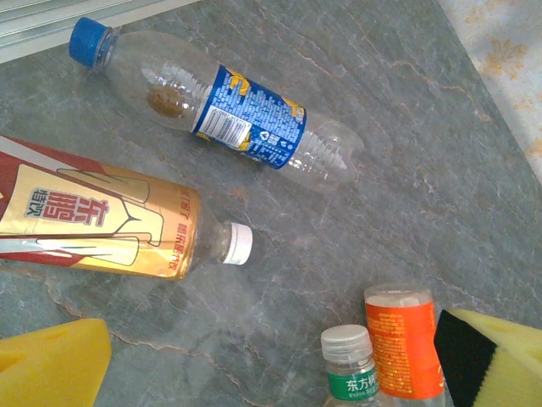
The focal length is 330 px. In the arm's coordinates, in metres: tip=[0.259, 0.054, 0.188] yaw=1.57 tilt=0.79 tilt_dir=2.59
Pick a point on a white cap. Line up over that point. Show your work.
White cap: at (240, 249)
Going straight down, the gripper lands at: (162, 293)
Offset right in the image: about 0.044 m
Offset up in the image: about 0.031 m
Image right, in the arm's axes = (cos(yaw), sin(yaw)) = (cos(1.57), sin(1.57)) = (0.001, 1.000)
Image up, in the arm's axes = (-sin(yaw), cos(yaw)) = (-1.000, 0.001)
Move = offset right * image right + offset up * image up = 0.044 * (0.001, 1.000) + 0.031 * (-1.000, 0.001) = (-0.031, 0.044) m
Target = tip + move = (0.259, 0.054) + (-0.031, 0.044) = (0.228, 0.098) m
Distance to move = sqrt((-0.031)^2 + 0.044^2) = 0.054 m
Already lined up (within 0.02 m)? 0.054 >= 0.02, so no
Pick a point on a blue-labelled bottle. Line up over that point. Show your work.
Blue-labelled bottle: at (170, 80)
Going straight down, the gripper lands at: (162, 293)
Offset right in the image: about -0.010 m, ignoring height (the point only appears right of the landing spot because of the viewpoint)
Offset up in the image: about 0.147 m
Image right, in the arm's axes = (cos(yaw), sin(yaw)) = (cos(1.57), sin(1.57)) = (0.001, 1.000)
Image up, in the arm's axes = (-sin(yaw), cos(yaw)) = (-1.000, 0.001)
Move = offset right * image right + offset up * image up = -0.010 * (0.001, 1.000) + 0.147 * (-1.000, 0.001) = (-0.147, -0.010) m
Target = tip + move = (0.259, 0.054) + (-0.147, -0.010) = (0.112, 0.044) m
Distance to move = sqrt((-0.147)^2 + (-0.010)^2) = 0.147 m
Already lined up (within 0.02 m)? 0.147 >= 0.02, so no
